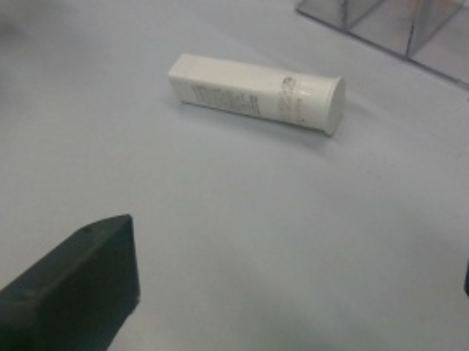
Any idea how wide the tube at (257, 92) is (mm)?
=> Approximately 25 mm.
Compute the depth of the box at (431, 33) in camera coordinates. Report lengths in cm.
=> Its depth is about 20.1 cm.
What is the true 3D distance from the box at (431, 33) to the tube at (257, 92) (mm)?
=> My estimate is 102 mm.
